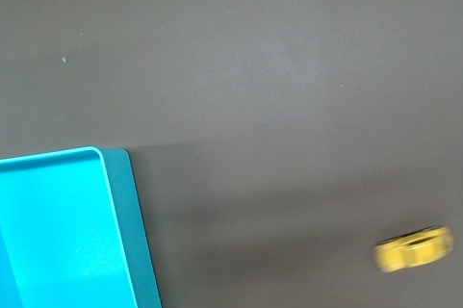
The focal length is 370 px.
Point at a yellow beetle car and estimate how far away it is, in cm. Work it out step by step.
Position in the image: (426, 245)
Edge pixels: (375, 260), (453, 238)
Span in the image = √((453 − 375)² + (260 − 238)²) = 81 px
Physical span ≈ 12.4 cm
Depth = focal length × physical span ÷ span in the image = 370 × 12.4 ÷ 81 = 56.6 cm
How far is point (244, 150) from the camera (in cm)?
54.7
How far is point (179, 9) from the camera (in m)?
0.506
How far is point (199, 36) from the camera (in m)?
0.513
